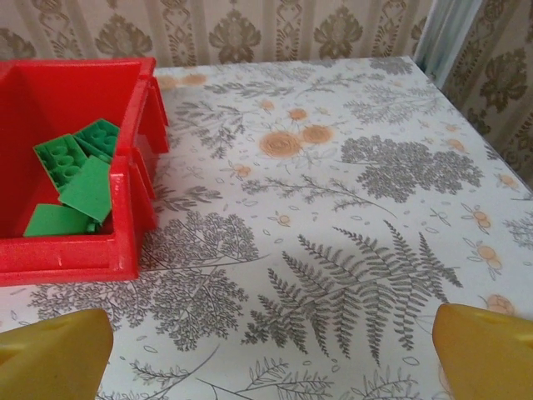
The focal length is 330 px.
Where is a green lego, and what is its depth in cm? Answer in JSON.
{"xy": [62, 156], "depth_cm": 27.1}
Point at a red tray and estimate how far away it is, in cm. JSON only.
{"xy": [51, 99], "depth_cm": 28.2}
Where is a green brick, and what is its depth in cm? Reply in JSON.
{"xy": [52, 220], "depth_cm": 21.8}
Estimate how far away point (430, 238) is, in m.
0.25
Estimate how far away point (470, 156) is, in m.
0.32
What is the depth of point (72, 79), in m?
0.27
